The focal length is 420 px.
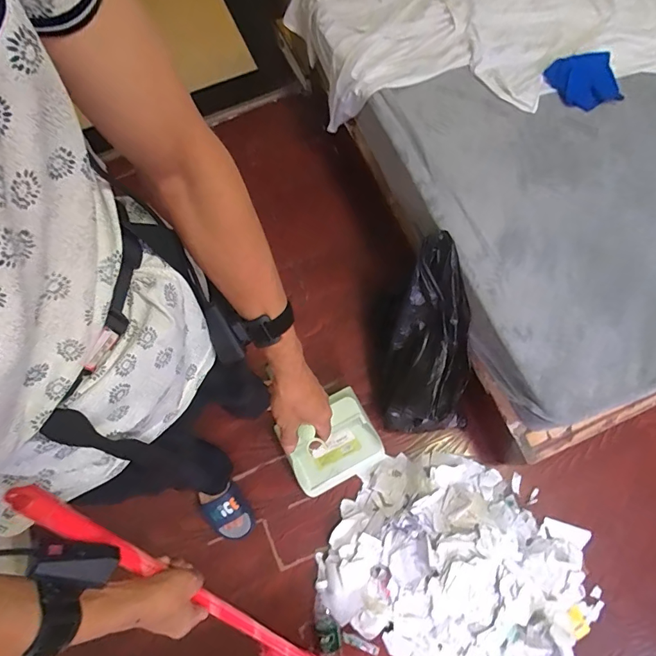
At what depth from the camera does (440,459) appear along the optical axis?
4.117 ft

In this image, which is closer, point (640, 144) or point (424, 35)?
point (640, 144)

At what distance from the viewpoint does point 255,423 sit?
1.344 meters

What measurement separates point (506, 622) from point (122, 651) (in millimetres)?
1078

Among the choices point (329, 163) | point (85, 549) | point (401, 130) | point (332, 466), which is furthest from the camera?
point (329, 163)

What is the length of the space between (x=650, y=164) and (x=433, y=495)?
1044 mm

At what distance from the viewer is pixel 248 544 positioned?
4.203 ft

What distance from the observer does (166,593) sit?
0.453 metres

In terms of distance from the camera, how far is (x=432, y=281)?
1.067m

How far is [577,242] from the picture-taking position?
100.6 cm

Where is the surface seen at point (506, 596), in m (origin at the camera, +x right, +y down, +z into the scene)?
(0.473, 0.714, 1.063)

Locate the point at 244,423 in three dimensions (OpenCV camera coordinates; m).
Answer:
(-0.267, 0.308, 1.344)

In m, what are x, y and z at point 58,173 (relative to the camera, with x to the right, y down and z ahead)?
(-0.155, -0.089, 0.252)

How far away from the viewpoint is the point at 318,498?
4.123 feet

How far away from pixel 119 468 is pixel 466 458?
1061 millimetres

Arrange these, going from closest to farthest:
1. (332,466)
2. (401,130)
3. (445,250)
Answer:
(445,250)
(401,130)
(332,466)

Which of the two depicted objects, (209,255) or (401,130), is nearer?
(209,255)

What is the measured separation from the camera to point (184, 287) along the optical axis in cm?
42.2

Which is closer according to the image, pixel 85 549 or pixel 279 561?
pixel 85 549

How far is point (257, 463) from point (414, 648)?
67.8cm

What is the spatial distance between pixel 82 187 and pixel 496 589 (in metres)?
1.278

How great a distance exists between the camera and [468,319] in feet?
3.605

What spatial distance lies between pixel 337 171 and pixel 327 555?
1.382 meters
